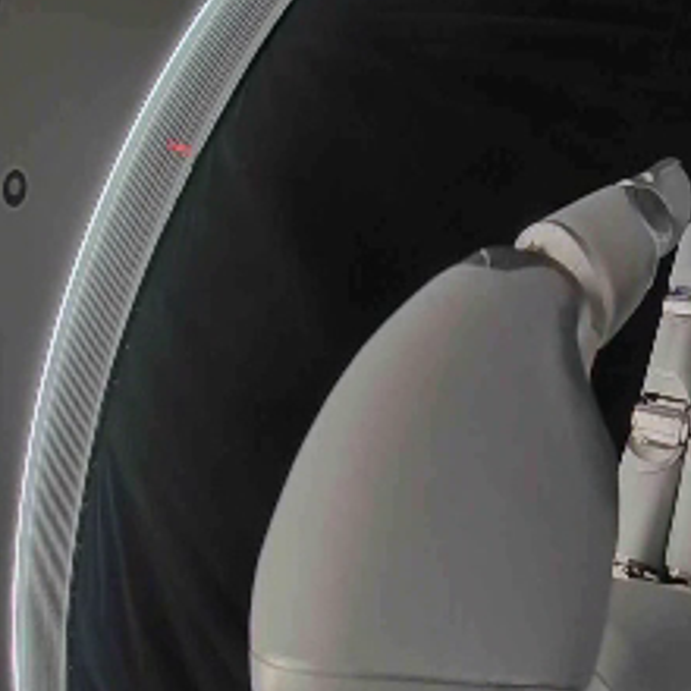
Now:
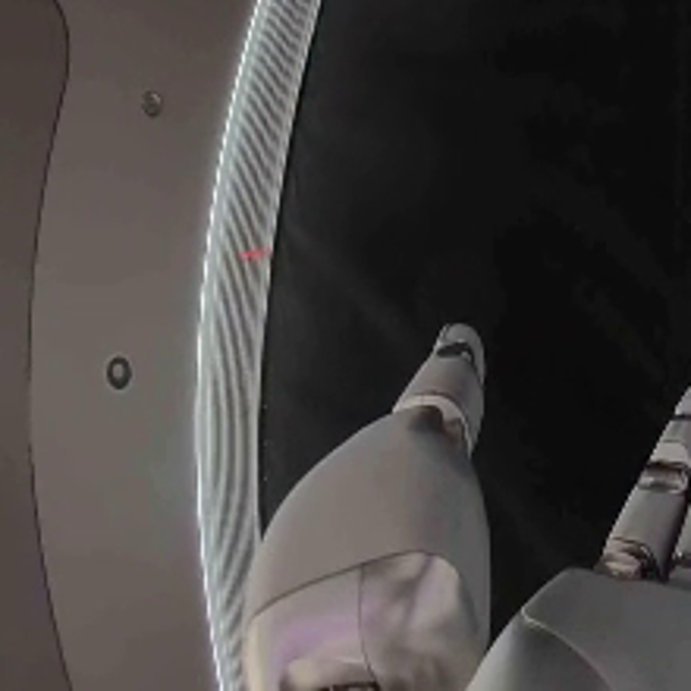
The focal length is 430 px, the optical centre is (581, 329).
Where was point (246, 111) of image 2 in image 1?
[224, 7]
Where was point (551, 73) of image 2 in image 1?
[509, 112]
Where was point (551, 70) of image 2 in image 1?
[510, 109]
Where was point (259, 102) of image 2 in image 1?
[238, 6]
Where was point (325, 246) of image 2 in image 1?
[248, 176]
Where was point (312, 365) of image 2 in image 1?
[196, 286]
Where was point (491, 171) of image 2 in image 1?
[426, 175]
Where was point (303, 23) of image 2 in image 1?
out of view
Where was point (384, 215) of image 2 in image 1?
[314, 172]
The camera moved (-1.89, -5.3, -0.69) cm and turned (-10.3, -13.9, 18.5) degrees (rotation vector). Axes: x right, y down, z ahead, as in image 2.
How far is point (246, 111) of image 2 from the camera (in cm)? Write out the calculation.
Match in image 1: (224, 7)
Lens distortion: too large to triangulate
Estimated depth ≈ 105.4 cm
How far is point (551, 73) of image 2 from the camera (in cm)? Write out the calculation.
Match in image 1: (509, 112)
Lens distortion: too large to triangulate
Estimated depth ≈ 68.3 cm
